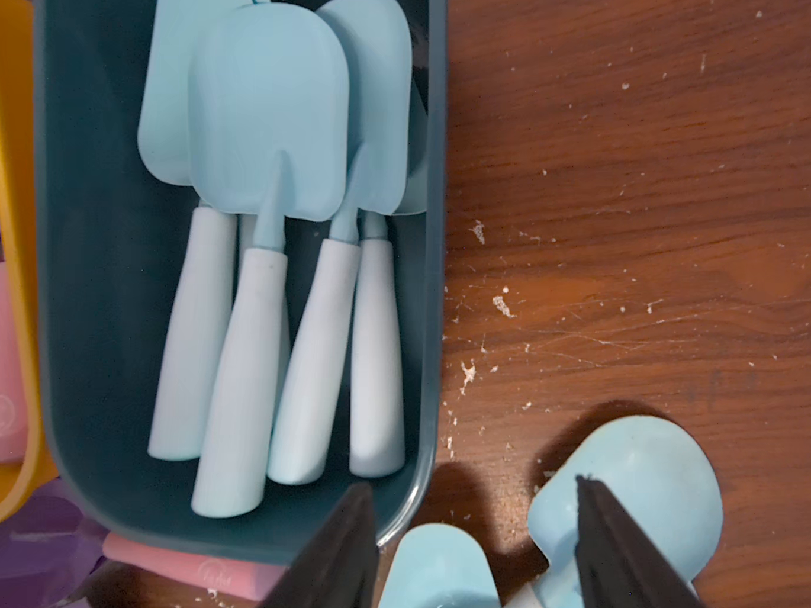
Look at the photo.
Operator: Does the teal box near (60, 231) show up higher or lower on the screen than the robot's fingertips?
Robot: Higher.
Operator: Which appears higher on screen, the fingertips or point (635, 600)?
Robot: The fingertips.
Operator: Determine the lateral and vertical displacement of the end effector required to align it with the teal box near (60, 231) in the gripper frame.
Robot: 17.3cm left / 2.9cm up.
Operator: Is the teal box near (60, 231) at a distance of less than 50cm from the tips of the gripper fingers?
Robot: Yep.
